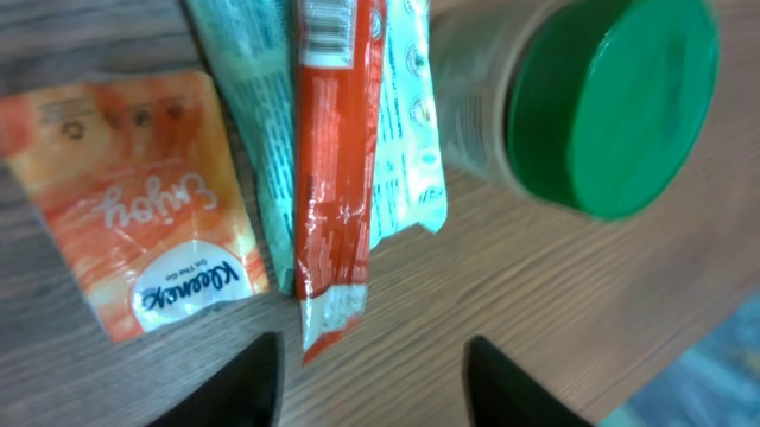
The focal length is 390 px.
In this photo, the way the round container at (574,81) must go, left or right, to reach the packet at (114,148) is left.
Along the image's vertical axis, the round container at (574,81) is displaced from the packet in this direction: up.
